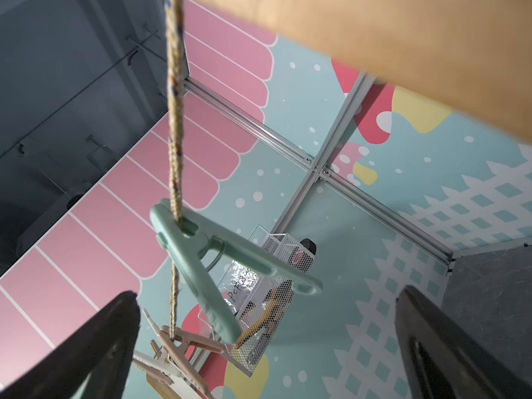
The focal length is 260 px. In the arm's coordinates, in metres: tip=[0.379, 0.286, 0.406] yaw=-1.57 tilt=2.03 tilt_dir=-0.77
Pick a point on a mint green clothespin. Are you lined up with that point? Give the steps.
Mint green clothespin: pixel (186, 241)
Where the gripper would land if lowered straight down: (265, 310)
Gap right in the picture ≈ 0.000 m
Gap up in the picture ≈ 0.000 m
Picture right, in the arm's axes = (cos(yaw), sin(yaw)) = (cos(-1.57), sin(-1.57)) = (0.001, -1.000)
Picture up, in the arm's axes = (-sin(yaw), cos(yaw)) = (1.000, 0.001)
Move = gap right × picture right + gap up × picture up = 0.000 × (0.001, -1.000) + 0.000 × (1.000, 0.001) = (0.000, 0.000) m
Goal = tip + move = (0.379, 0.286) + (0.000, 0.000) = (0.379, 0.286) m
Distance to move = √(0.000² + 0.000²) = 0.000 m
Lined up (within 0.02 m)? 0.000 < 0.02, so yes
